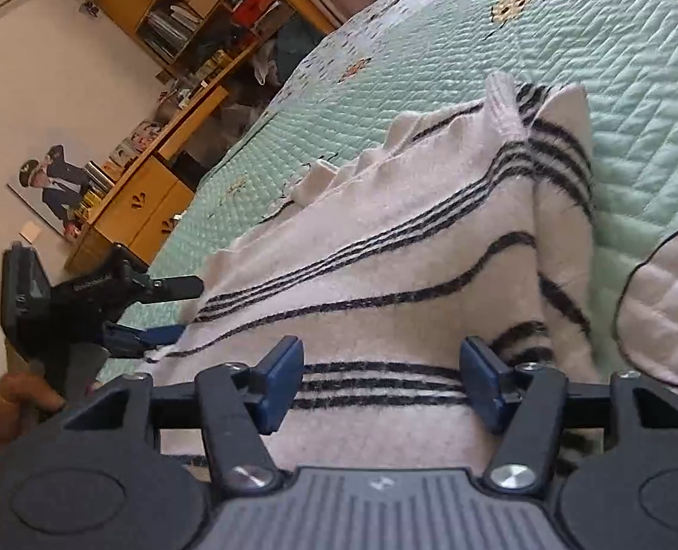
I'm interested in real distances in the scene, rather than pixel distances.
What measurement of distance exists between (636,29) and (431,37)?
392 mm

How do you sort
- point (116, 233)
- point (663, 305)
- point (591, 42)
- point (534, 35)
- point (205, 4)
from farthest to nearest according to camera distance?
point (205, 4) > point (116, 233) > point (534, 35) > point (591, 42) > point (663, 305)

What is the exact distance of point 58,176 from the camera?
1846 mm

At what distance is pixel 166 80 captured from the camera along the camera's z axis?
249.1 centimetres

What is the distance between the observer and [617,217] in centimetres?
16.4

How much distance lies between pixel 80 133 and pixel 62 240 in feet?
2.00

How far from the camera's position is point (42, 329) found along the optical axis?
28.5cm

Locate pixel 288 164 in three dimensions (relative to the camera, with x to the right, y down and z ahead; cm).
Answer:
(-7.7, -16.5, 65.7)

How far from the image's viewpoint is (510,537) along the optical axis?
44mm

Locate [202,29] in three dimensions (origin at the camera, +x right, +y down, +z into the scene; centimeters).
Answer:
(-82.9, -139.9, 224.9)

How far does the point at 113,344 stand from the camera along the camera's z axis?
1.138 feet

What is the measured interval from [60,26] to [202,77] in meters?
1.04

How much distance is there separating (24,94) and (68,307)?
231.0 cm

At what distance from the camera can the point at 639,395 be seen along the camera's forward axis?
75 millimetres

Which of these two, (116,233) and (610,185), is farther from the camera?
(116,233)

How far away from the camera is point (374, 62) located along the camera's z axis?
0.71 meters

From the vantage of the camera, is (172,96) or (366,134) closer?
(366,134)

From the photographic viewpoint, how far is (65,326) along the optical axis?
0.30 m

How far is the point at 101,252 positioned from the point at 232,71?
1260mm

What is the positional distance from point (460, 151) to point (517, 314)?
0.14 meters

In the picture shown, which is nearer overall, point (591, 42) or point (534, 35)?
point (591, 42)

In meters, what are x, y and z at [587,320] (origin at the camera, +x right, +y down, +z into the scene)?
(0.084, 0.017, 0.137)

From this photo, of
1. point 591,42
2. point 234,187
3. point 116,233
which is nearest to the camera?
point 591,42
